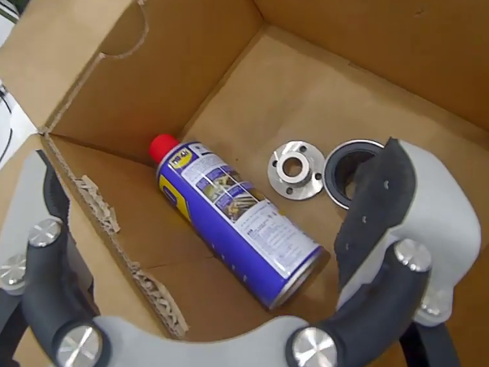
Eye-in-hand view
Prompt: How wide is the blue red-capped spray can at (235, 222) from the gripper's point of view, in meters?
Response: ~0.062 m

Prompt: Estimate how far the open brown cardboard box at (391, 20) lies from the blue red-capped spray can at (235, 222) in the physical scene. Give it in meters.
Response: ~0.185 m

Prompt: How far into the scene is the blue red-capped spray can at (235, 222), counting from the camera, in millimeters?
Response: ~250 mm

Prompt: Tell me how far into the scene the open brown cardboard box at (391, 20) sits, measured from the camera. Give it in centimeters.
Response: ~20.0 cm

